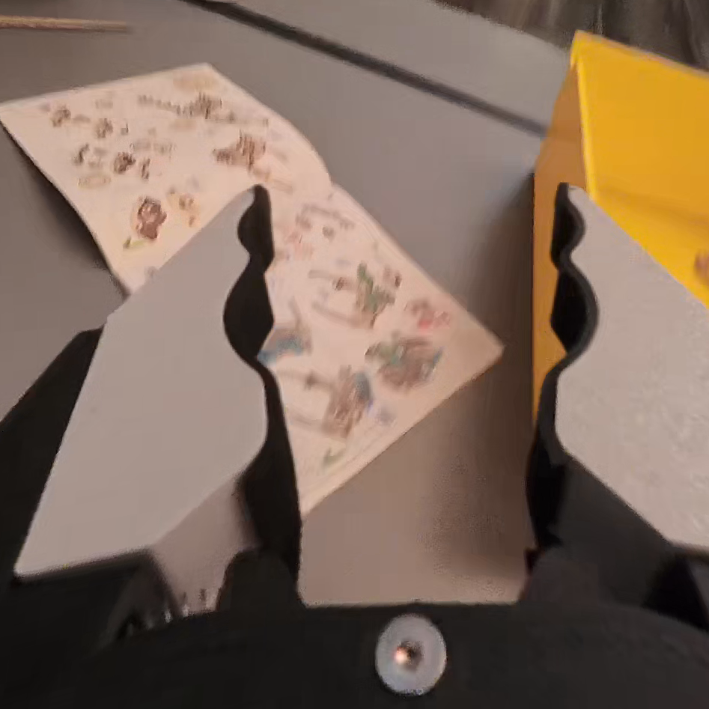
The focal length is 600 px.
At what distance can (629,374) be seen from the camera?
0.080 meters

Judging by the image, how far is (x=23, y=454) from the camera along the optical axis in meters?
0.080

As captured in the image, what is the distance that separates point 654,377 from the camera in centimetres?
7.9

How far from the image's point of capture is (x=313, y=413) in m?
0.294

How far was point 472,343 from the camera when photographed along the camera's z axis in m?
0.331

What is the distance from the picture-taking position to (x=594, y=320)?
88mm

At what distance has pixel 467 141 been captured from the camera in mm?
437

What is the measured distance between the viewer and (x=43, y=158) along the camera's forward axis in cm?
33.9
